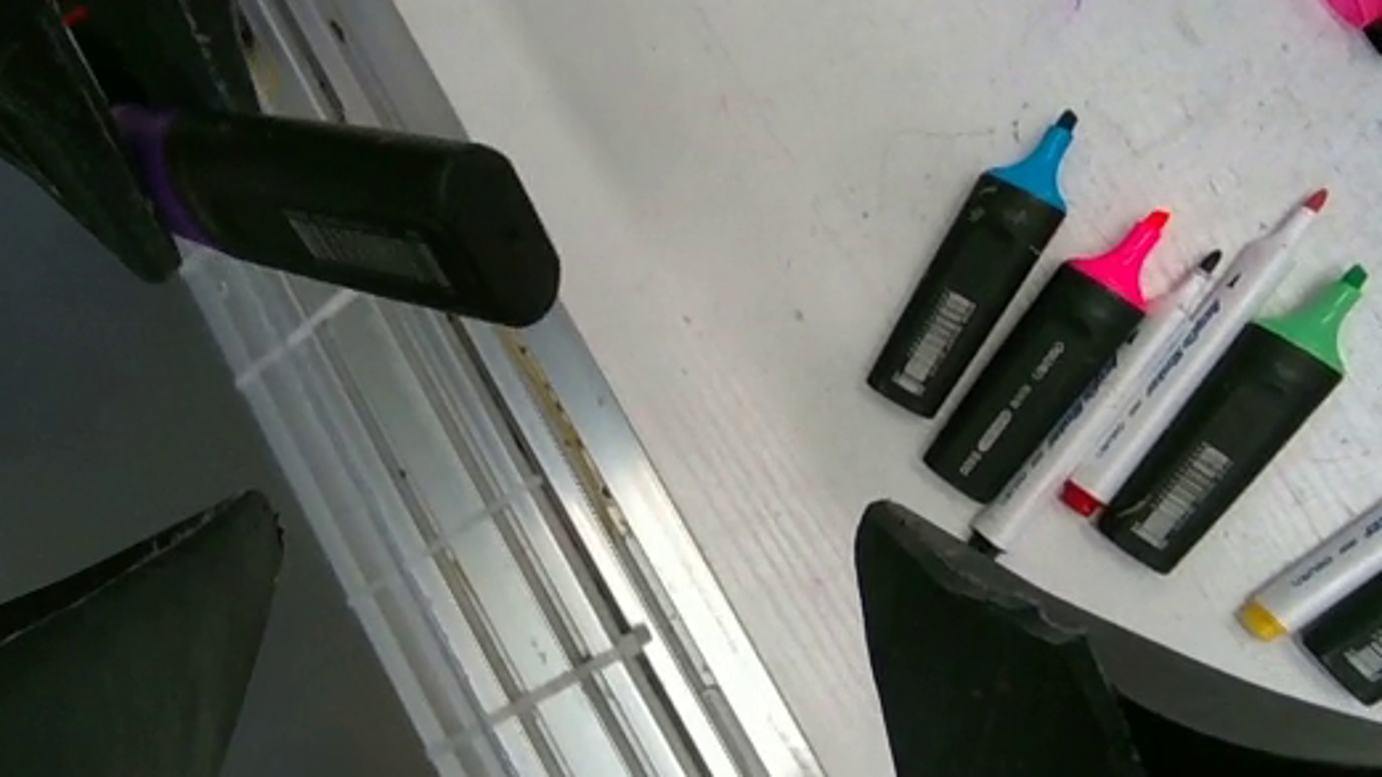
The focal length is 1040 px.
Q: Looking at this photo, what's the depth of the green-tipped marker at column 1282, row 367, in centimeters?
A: 28.2
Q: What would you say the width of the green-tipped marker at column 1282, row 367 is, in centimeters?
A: 2.6
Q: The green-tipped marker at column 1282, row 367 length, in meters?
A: 0.098
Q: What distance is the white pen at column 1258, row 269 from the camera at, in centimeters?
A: 29.0
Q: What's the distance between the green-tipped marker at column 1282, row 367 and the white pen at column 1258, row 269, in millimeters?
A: 29
